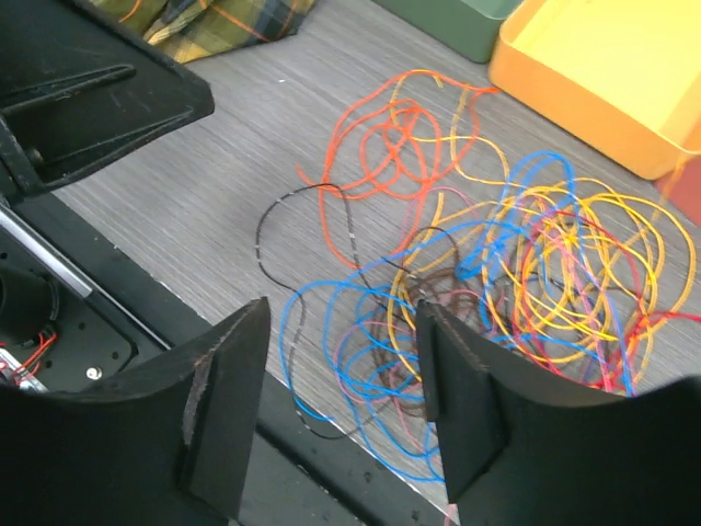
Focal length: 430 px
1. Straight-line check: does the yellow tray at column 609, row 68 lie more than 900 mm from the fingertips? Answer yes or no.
no
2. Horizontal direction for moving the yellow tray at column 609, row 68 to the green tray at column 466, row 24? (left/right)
left
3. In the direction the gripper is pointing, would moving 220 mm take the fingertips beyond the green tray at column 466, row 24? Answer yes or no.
no
